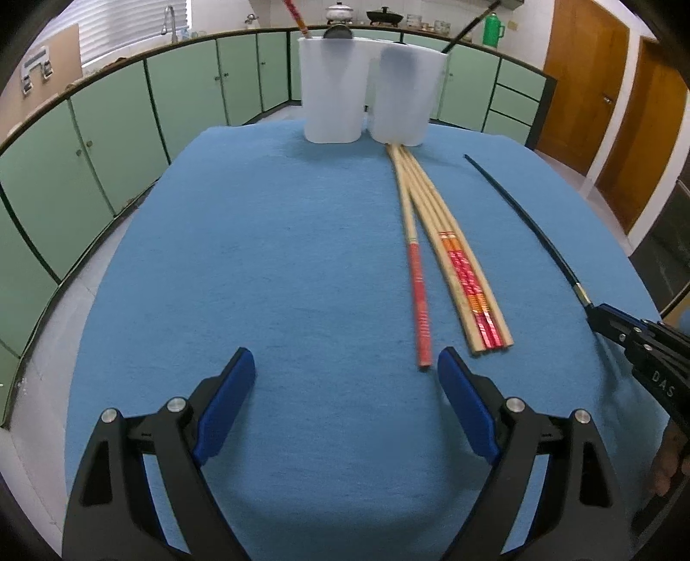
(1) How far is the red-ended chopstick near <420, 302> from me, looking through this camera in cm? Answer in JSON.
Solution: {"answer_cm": 14.1}
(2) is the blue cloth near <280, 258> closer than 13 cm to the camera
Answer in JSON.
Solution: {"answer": false}
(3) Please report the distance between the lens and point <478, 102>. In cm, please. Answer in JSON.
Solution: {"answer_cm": 147.3}
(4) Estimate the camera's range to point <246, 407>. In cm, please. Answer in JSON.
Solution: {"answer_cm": 10.7}
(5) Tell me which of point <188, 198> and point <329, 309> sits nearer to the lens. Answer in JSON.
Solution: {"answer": "point <329, 309>"}
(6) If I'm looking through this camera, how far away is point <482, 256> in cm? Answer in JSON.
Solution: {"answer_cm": 17.0}
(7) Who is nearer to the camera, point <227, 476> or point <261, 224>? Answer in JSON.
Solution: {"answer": "point <227, 476>"}
